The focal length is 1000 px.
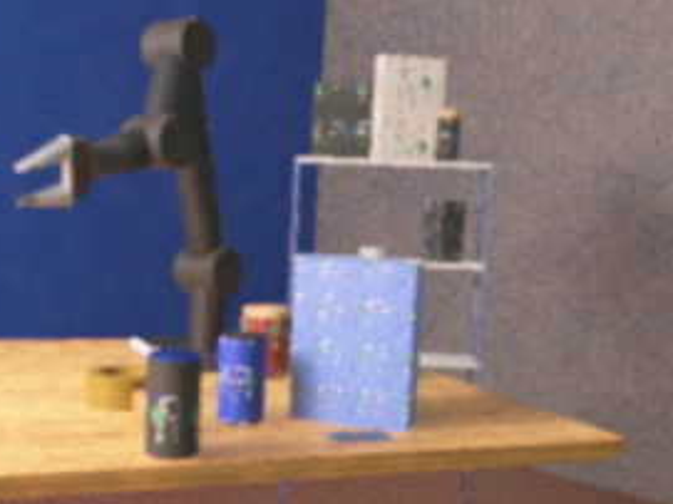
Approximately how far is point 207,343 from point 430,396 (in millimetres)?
397

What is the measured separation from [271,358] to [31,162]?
20.64 inches

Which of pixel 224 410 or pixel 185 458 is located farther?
pixel 224 410

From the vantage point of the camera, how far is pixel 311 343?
1.377 metres

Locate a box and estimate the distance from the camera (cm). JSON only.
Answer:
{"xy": [356, 341], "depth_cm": 135.9}

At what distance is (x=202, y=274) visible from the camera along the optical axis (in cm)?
169.7

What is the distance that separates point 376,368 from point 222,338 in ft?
0.697

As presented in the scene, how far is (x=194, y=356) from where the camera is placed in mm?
1141

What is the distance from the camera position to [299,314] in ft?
4.529

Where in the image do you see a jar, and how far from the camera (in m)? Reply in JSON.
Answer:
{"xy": [276, 331], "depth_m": 1.669}

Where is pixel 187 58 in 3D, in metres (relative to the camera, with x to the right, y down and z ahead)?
(-0.240, -0.311, 1.605)

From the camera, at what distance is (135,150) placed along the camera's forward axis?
4.926ft

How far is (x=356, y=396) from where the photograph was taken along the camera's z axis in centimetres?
136.2

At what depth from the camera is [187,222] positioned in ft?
5.577

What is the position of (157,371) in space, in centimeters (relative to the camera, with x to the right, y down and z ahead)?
(-20.5, 13.7, 112.5)

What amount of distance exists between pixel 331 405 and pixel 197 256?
45.7 cm

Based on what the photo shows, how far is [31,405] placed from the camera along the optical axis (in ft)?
4.496

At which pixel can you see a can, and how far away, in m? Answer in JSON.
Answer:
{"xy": [172, 403], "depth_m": 1.125}
